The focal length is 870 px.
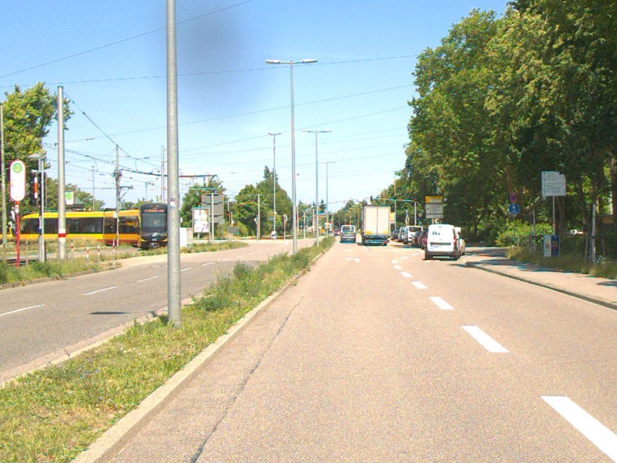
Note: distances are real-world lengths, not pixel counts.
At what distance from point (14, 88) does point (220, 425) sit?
242 ft

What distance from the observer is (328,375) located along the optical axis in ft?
30.4

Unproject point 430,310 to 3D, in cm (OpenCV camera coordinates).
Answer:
(238, 146, 1678)

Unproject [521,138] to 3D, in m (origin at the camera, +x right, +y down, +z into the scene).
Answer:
(10.02, -4.15, 40.19)

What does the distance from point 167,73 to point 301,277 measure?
16.6m

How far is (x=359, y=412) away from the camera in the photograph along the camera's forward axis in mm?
7329

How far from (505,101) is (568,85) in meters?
18.6

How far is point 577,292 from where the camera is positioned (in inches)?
810

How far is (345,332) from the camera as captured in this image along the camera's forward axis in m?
13.2

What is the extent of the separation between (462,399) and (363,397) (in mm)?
928

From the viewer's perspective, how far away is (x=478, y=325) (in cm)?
1419

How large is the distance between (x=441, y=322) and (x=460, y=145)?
57984 millimetres

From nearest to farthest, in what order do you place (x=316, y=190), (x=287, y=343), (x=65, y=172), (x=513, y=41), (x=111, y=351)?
(x=111, y=351), (x=287, y=343), (x=65, y=172), (x=513, y=41), (x=316, y=190)

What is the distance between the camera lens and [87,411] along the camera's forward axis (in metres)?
6.95

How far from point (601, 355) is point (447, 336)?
2.42 m

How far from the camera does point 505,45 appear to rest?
178ft

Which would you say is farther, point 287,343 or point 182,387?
point 287,343

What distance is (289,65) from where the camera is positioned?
3931 centimetres

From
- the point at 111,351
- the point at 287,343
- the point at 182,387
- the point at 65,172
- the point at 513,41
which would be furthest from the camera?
the point at 513,41

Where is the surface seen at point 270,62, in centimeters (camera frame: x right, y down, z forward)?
(-168, -725, 3921)

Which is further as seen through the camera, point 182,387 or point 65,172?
point 65,172

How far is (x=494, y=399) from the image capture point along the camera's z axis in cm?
795

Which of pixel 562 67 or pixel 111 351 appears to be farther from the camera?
pixel 562 67
